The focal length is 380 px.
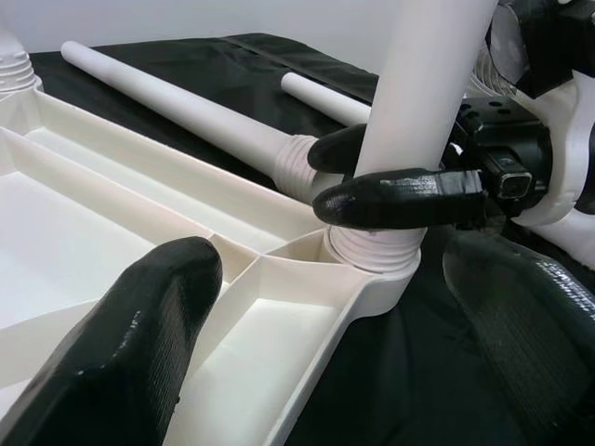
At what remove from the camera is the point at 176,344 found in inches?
2.88

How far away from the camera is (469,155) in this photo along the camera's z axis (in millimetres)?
169

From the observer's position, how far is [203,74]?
49.5 cm

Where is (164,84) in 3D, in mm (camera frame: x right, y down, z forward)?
(-127, -126, 348)

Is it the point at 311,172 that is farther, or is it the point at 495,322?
the point at 311,172

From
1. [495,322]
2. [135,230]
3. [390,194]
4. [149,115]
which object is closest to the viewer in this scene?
[495,322]

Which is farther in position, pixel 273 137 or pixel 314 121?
pixel 314 121

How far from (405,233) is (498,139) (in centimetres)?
5.6

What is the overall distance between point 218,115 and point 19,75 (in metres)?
0.159

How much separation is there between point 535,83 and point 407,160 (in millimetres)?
57

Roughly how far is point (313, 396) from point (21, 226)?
0.195m

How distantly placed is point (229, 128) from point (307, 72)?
0.285 m

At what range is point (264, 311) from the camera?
0.631ft

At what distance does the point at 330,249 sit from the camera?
0.200 m

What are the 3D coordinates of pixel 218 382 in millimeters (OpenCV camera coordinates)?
(-36, 69, 162)

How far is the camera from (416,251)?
0.196 metres

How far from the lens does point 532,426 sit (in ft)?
0.227

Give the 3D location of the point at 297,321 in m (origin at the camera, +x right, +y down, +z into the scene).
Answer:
(-0.002, 0.050, 0.188)

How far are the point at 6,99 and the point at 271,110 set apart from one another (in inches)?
9.42

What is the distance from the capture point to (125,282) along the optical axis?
0.068 meters

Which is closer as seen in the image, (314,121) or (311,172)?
(311,172)

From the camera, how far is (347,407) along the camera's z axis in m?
0.175

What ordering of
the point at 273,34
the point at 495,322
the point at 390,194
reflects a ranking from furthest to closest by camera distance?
the point at 273,34 > the point at 390,194 > the point at 495,322
